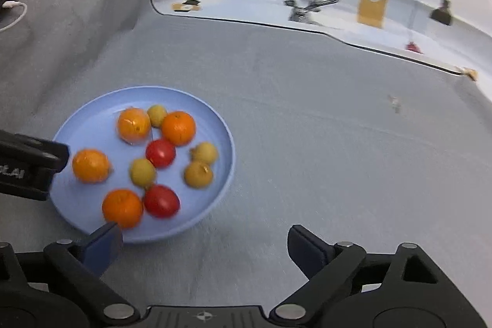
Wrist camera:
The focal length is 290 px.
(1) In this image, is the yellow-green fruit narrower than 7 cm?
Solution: Yes.
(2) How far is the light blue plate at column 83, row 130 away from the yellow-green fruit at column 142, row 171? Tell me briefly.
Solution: I'd say 9.9 cm.
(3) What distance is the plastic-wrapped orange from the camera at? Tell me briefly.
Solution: About 30.1 cm from the camera.
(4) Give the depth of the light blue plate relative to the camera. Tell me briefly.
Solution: Depth: 31.8 cm.
